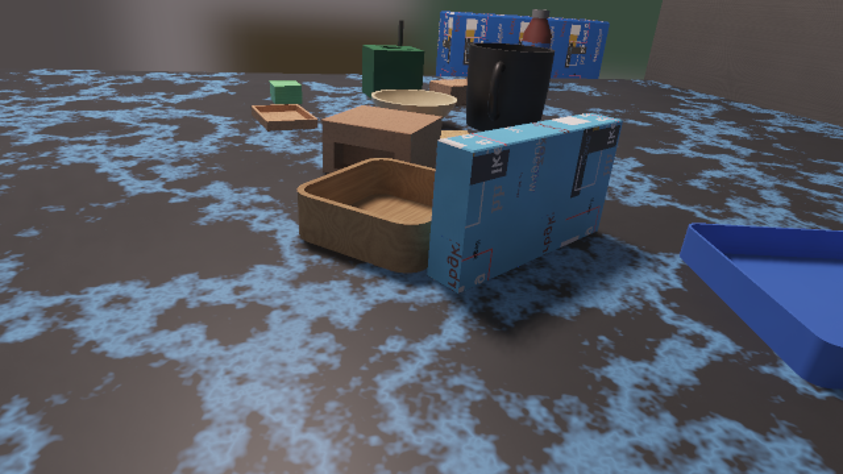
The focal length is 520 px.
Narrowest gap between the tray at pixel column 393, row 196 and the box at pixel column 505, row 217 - 0.006 m
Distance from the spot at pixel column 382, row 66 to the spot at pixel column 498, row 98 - 0.217 m
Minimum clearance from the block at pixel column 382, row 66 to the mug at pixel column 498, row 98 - 0.123 m
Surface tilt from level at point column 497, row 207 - 90 degrees
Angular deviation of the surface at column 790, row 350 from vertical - 0 degrees
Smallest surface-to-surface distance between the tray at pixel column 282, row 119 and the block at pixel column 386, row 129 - 0.099 m
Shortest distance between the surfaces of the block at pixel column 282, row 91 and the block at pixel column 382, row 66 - 0.105 m
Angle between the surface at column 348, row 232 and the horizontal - 90 degrees
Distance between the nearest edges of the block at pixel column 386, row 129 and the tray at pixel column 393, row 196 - 0.023 m
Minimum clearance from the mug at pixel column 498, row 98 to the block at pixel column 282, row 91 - 0.219 m
